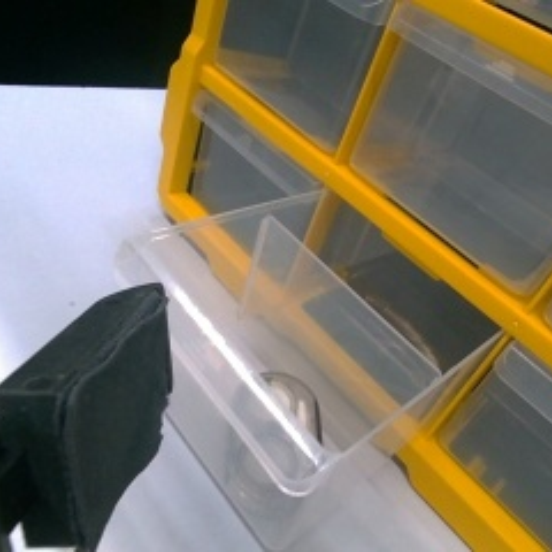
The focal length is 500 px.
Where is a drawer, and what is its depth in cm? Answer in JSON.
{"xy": [493, 150], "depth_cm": 20.9}
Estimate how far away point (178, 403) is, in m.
0.234
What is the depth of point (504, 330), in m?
0.220
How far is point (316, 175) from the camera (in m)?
0.269
